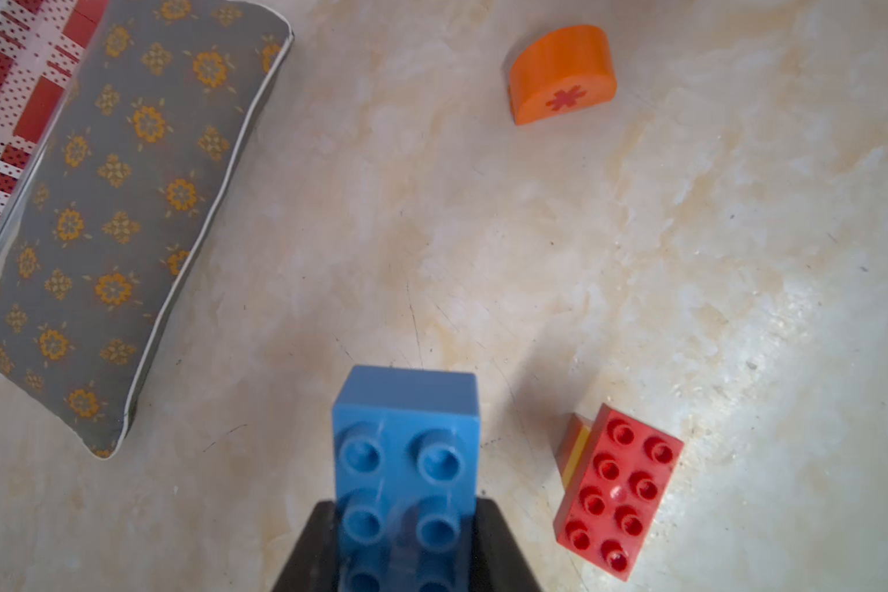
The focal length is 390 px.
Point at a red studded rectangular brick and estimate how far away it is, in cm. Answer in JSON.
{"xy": [630, 458], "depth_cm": 17.6}
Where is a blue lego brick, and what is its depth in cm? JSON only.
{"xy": [406, 419], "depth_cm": 8.0}
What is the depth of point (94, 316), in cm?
30.1
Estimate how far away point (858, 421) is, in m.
0.214
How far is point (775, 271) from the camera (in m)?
0.230
